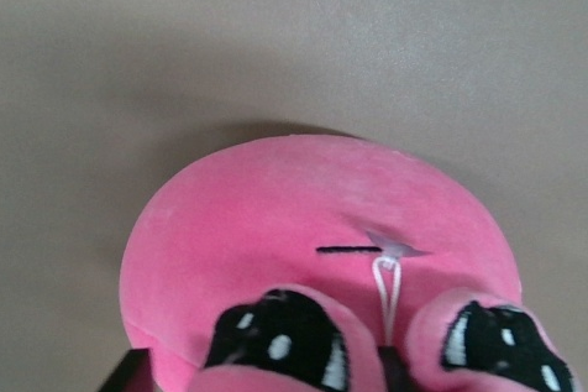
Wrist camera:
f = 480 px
how far till the fingertips are even with the toy @ [289, 255] 1.8 cm or so.
Give me the side offset to the toy @ [289, 255], measured from the fingertips. Looks like 0.9 cm right.
wrist view, fingers at the toy @ [289, 255], up or down? Go up to aim at the toy @ [289, 255].
